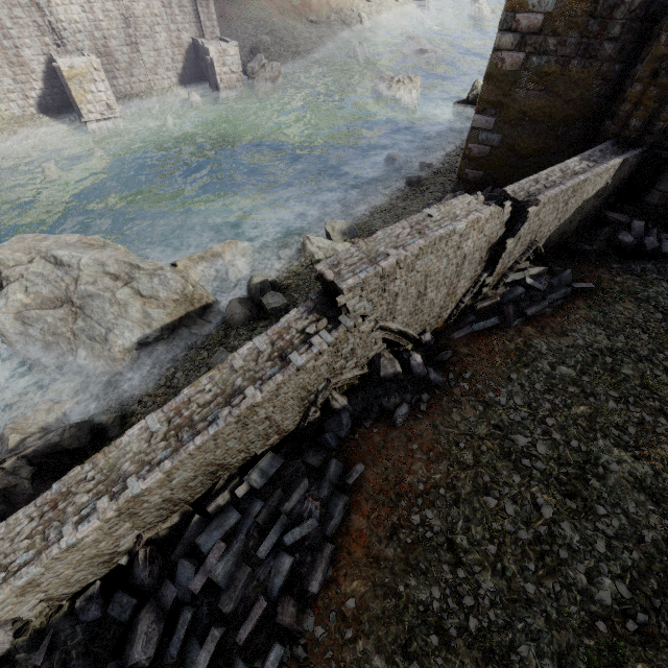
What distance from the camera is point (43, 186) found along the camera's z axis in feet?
61.9

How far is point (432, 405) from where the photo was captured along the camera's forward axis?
277 inches

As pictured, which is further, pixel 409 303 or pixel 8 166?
pixel 8 166

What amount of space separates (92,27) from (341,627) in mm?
33127

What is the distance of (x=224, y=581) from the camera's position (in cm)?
516

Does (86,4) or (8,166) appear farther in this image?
(86,4)

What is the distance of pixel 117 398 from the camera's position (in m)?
9.26

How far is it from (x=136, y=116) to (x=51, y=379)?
21.5 metres

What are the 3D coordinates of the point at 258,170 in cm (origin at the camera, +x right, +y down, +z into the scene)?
(-470, -1014, 2073)

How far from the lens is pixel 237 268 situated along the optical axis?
12.9m

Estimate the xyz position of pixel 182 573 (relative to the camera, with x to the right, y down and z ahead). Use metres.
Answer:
(-2.38, 3.75, 5.23)

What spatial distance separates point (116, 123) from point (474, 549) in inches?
1177

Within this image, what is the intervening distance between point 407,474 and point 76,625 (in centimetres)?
572

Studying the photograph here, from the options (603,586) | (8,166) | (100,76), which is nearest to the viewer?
(603,586)

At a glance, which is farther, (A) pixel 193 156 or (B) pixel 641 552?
(A) pixel 193 156

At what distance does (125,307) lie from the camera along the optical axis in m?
10.0

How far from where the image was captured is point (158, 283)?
32.9 ft

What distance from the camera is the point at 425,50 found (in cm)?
2983

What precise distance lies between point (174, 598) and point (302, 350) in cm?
436

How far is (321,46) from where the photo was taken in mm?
31719

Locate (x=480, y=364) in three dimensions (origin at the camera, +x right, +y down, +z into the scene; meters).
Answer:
(3.32, 0.70, 7.56)

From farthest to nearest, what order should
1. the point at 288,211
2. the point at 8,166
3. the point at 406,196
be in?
the point at 8,166
the point at 288,211
the point at 406,196

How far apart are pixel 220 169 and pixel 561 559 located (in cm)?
2346
